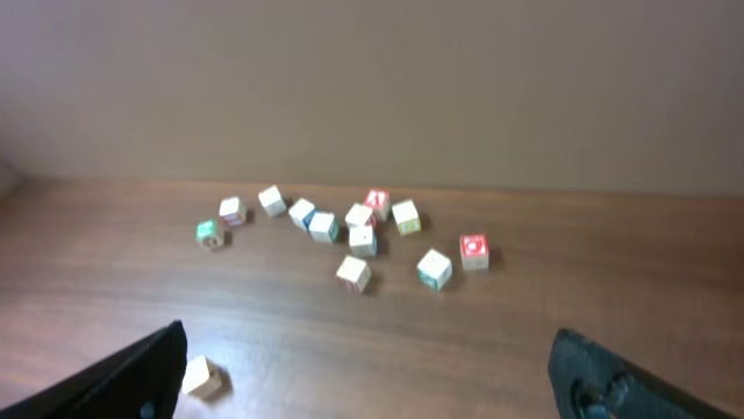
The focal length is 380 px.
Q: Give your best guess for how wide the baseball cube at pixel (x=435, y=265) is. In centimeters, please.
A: 3.9 cm.
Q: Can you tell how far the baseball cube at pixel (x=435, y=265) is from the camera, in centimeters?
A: 44.4 cm.
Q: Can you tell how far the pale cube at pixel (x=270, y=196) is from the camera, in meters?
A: 0.582 m.
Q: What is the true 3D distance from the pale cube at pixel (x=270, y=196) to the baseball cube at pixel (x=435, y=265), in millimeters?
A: 282 mm.
